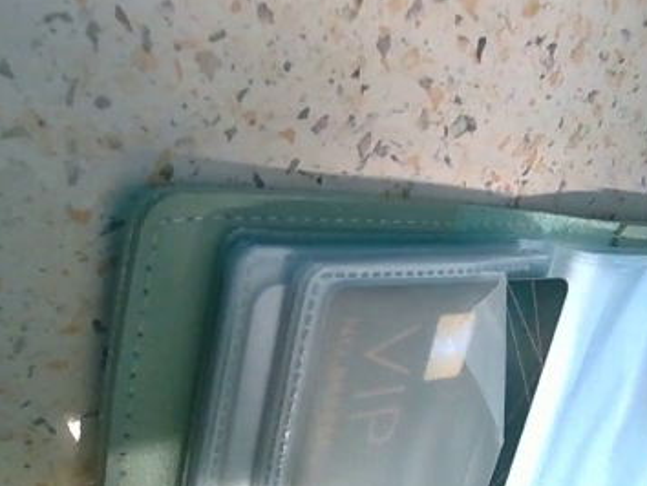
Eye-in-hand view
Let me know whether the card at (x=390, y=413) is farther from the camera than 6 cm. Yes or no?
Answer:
yes
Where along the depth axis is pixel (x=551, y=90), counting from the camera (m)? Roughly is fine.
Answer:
Maybe 0.13 m.
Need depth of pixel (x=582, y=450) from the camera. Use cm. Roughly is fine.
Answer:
Roughly 16 cm from the viewpoint.
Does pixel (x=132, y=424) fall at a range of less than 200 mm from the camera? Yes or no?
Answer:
yes
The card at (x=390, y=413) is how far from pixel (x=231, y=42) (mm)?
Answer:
That's roughly 57 mm.
